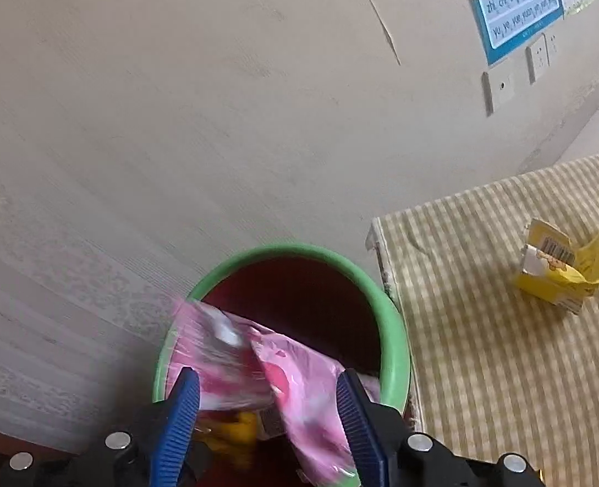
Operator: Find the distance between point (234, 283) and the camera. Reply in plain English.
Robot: The estimated depth of point (234, 283) from the camera is 33.3cm.
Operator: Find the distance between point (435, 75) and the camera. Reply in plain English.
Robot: The estimated depth of point (435, 75) from the camera is 42.4cm.
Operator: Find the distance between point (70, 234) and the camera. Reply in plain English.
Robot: The estimated depth of point (70, 234) from the camera is 31.3cm.
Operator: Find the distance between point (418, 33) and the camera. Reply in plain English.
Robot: The estimated depth of point (418, 33) from the camera is 37.4cm.
